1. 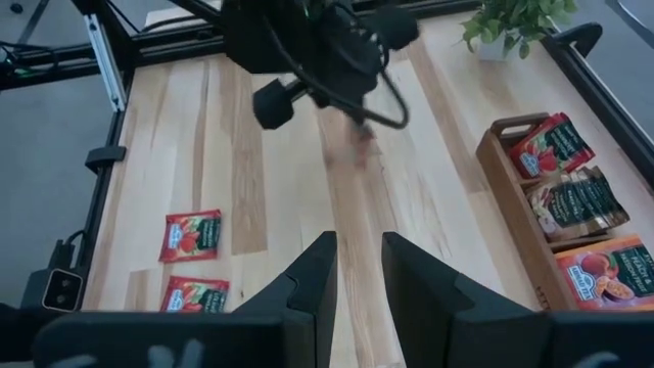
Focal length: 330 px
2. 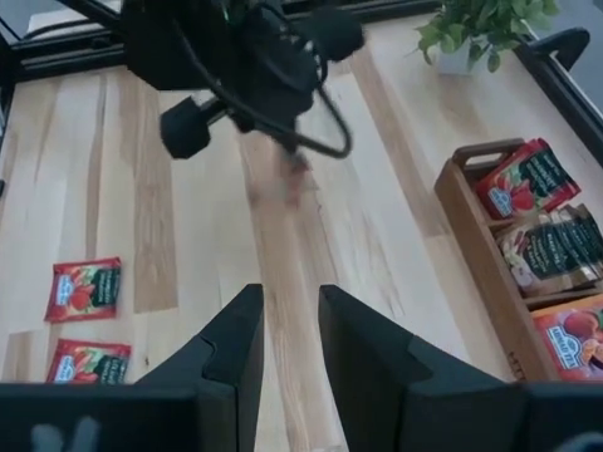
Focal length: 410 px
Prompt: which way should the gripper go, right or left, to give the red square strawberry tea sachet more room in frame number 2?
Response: left

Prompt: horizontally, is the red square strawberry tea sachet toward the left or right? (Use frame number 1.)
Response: right

